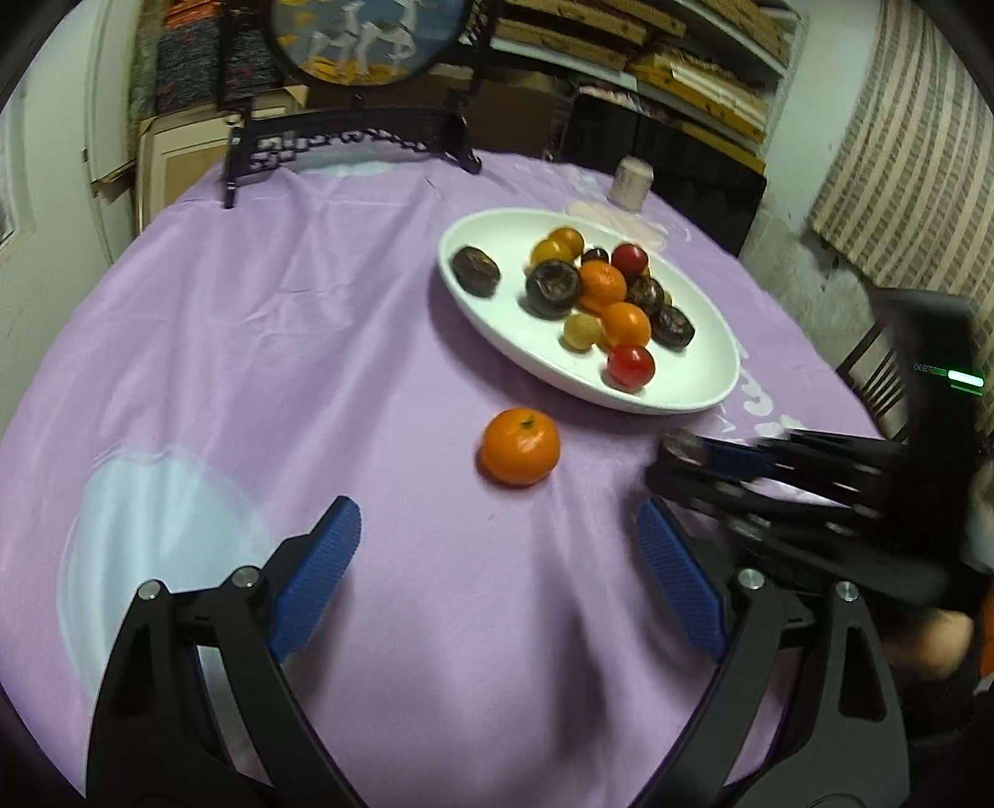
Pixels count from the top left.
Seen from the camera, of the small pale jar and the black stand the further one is the small pale jar.
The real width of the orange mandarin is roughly 39mm.
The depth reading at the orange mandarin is 171mm.
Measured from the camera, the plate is 325mm away.
